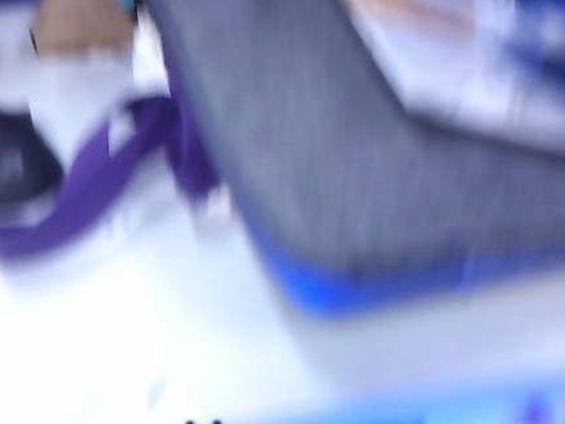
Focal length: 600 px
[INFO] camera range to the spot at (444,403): 265 mm.
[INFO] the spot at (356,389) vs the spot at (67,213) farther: The spot at (67,213).
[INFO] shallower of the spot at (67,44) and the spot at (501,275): The spot at (501,275).
